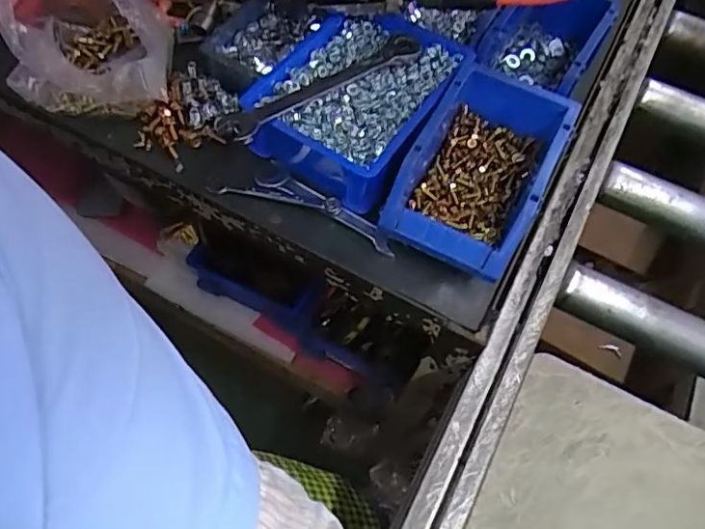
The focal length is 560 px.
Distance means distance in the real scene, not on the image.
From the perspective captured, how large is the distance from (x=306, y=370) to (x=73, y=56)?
511 mm

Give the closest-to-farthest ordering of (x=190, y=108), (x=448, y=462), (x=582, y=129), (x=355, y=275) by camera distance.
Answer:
(x=448, y=462) → (x=355, y=275) → (x=190, y=108) → (x=582, y=129)

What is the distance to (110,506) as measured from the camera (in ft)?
0.636

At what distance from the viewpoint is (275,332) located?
86.0 centimetres

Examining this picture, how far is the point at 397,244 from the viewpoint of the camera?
0.489 m

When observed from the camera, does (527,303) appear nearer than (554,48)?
Yes

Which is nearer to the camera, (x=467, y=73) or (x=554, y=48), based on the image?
(x=467, y=73)

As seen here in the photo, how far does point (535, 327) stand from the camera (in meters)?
0.490

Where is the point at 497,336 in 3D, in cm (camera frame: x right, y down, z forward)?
(12.3, 6.1, 48.1)

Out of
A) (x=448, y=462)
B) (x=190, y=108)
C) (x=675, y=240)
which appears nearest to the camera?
(x=448, y=462)

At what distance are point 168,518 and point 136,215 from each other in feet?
2.352

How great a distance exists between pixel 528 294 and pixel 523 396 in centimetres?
9.7

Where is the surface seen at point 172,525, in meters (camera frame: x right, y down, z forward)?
(-0.069, 0.099, 0.209)

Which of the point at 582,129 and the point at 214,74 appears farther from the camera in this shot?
the point at 582,129

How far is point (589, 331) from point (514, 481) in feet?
1.832

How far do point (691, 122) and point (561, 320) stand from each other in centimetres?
36.0

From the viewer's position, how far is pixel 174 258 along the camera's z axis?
0.871m

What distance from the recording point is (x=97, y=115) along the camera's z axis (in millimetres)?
541

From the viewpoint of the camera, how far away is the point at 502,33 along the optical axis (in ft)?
1.972

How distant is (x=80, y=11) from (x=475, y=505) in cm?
60.2

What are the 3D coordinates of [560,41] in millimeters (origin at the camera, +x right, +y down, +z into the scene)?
(230, -248, 629)

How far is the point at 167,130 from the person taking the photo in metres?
0.533

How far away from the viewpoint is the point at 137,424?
194 mm
